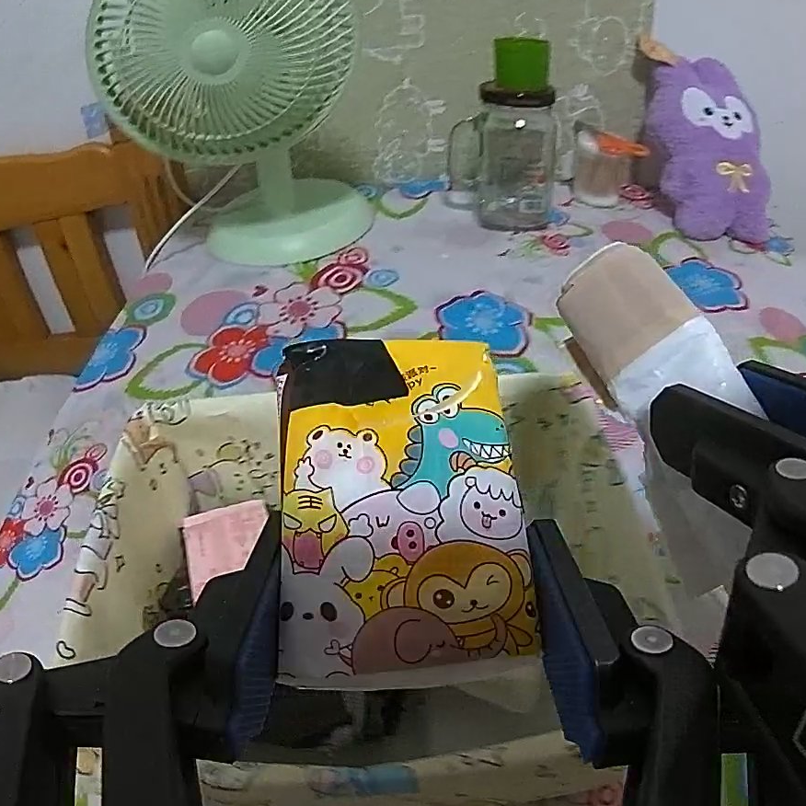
farther from lens, the pink packet at pixel [219, 540] or the green desk fan at pixel [228, 80] - The green desk fan
the yellow cartoon-animal tissue pack at pixel [403, 512] to the purple plush bunny at pixel [711, 149] dist - 57.0 centimetres
the yellow cartoon-animal tissue pack at pixel [403, 512] breadth - 4.7 centimetres
farther object (the purple plush bunny at pixel [711, 149] | the yellow cartoon-animal tissue pack at pixel [403, 512]) - The purple plush bunny
closest to lens, the small cup at pixel [601, 167] or the pale yellow fabric storage box at pixel [145, 522] - The pale yellow fabric storage box
